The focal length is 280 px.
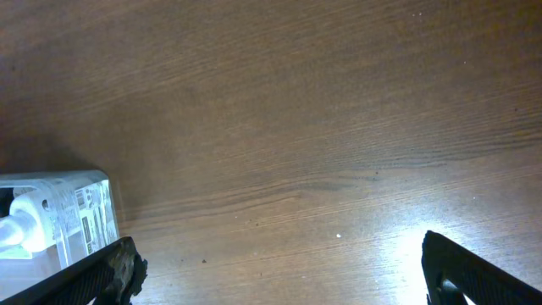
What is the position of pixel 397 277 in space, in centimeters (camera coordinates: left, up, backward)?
(-16.2, -15.8, -34.3)

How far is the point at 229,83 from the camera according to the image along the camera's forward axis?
13.09 inches

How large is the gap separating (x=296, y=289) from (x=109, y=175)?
293mm

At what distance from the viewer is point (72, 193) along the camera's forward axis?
0.306 metres

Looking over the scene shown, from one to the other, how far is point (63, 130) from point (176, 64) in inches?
7.27

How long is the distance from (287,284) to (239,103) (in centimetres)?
24.3

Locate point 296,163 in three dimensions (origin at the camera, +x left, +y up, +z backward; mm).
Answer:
(-35, -15, -337)

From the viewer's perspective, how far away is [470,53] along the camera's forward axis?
0.296 metres

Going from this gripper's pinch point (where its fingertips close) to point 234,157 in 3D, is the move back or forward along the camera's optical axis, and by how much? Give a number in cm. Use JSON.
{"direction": "forward", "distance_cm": 25.0}

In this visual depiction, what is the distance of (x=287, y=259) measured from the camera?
35.7 centimetres

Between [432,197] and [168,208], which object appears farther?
[168,208]

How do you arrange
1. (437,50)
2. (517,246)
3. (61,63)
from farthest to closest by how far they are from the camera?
(61,63), (517,246), (437,50)

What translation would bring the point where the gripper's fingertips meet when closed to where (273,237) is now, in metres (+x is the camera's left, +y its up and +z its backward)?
(-0.006, -0.076, -0.260)

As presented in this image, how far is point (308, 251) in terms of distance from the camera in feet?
1.154

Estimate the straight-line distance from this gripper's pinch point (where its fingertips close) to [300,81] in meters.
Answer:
0.258

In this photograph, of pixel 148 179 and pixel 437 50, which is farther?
pixel 148 179

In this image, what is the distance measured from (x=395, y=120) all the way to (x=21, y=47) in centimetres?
48.5

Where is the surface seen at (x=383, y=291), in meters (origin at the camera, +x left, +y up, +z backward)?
(-0.146, -0.178, -0.348)

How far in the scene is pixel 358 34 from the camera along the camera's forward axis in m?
0.307

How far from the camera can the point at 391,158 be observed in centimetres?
32.2

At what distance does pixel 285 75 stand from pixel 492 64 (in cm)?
22.5

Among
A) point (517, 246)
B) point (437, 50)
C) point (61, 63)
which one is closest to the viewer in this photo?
point (437, 50)

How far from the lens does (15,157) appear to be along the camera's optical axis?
383 mm

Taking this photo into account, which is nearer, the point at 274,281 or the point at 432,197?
the point at 432,197

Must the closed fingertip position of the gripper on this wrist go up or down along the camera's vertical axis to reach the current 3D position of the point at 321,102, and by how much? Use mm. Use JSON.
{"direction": "up", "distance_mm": 92}

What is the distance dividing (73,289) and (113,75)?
1.148 feet

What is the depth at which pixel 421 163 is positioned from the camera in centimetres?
31.9
